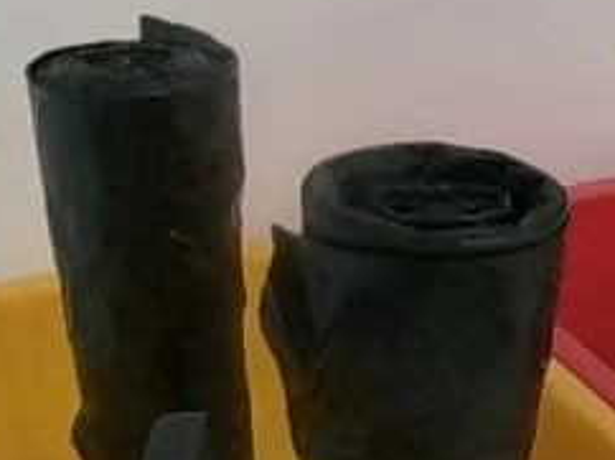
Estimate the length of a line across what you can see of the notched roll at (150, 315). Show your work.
Physical span ≈ 4.3 cm
Edges: (67, 326), (241, 304)
Span in pixels = √((241 − 67)² + (326 − 304)²) = 175 px
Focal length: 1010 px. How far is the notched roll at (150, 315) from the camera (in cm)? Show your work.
Depth = focal length × physical span ÷ span in pixels = 1010 × 4.3 ÷ 175 = 24.8 cm
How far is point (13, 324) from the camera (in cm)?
33.1
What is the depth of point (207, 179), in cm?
23.3
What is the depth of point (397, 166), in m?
0.183
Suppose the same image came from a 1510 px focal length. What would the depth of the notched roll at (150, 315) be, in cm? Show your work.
Depth = focal length × physical span ÷ span in pixels = 1510 × 4.3 ÷ 175 = 37.1 cm
